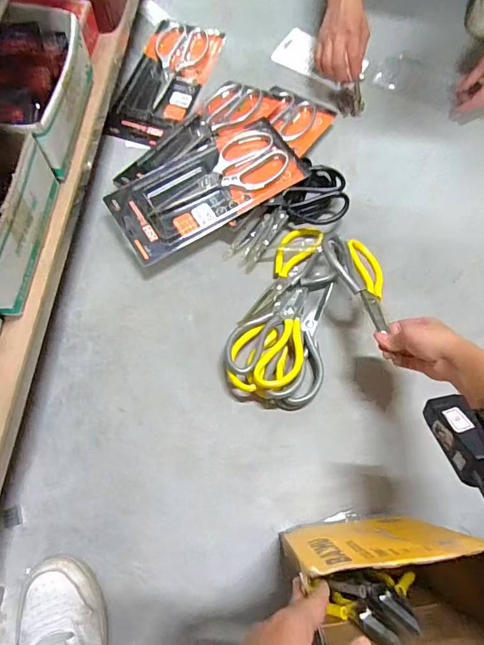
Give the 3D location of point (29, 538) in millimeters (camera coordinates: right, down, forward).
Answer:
(-255, 259, 519)

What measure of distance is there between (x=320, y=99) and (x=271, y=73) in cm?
10.6

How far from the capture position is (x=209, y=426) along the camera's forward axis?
1.843 feet

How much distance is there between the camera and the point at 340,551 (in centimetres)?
35.7

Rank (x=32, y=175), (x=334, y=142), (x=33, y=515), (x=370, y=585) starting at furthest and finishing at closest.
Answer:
1. (x=334, y=142)
2. (x=33, y=515)
3. (x=32, y=175)
4. (x=370, y=585)

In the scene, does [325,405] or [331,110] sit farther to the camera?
[331,110]

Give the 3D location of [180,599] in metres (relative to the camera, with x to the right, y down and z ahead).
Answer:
(-0.071, 0.318, 0.495)

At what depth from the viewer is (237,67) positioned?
2.508 feet

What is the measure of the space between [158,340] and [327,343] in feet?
0.770

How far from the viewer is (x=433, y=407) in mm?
356

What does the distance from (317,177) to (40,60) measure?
40.0 cm

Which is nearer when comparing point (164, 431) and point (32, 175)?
point (32, 175)

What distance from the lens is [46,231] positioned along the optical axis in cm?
52.4

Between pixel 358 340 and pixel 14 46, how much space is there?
559mm

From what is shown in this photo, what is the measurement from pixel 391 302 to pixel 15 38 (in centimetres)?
58.5

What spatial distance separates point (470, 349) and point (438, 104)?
0.540 meters

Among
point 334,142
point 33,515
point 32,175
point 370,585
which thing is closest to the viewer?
point 370,585

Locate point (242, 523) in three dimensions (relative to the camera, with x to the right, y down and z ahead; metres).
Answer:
(0.000, 0.247, 0.530)

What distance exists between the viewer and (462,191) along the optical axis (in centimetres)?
69.9

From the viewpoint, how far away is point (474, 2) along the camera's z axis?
78.3 centimetres

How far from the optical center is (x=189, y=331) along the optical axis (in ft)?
1.981

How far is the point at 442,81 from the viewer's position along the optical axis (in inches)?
29.45

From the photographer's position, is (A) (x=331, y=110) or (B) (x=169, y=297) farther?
(A) (x=331, y=110)
